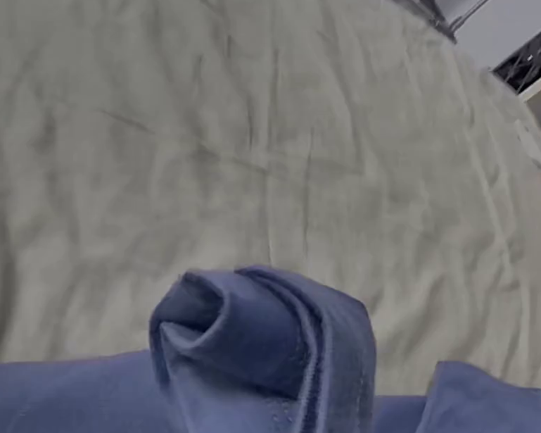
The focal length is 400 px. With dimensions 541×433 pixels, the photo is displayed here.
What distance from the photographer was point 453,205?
0.447m

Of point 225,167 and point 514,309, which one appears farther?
point 514,309

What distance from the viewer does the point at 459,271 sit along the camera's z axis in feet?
1.241

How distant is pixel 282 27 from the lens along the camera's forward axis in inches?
18.87

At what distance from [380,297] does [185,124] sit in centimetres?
20.1

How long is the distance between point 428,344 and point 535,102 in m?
1.118

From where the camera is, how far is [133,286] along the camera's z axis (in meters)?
0.212

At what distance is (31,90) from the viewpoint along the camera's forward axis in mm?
254

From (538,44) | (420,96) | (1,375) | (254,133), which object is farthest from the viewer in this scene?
(538,44)

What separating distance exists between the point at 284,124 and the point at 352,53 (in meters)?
0.252

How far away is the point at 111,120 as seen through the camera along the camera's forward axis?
0.890 ft

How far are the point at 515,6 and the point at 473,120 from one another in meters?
2.725

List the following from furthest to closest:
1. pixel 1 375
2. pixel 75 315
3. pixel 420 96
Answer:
pixel 420 96, pixel 75 315, pixel 1 375

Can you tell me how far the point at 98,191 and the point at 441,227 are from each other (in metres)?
0.335

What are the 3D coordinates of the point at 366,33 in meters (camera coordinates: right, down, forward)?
(0.148, -0.314, 0.628)

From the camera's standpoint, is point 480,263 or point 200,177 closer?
point 200,177

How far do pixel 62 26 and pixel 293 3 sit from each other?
34.9cm

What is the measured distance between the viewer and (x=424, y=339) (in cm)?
29.9

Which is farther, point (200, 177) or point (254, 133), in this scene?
point (254, 133)

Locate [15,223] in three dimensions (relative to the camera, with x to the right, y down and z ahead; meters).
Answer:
(-0.142, -0.003, 0.199)

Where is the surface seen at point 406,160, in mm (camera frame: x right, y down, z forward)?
(152, -68, 441)

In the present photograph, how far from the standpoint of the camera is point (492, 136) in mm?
692

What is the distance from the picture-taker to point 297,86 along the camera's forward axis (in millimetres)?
412
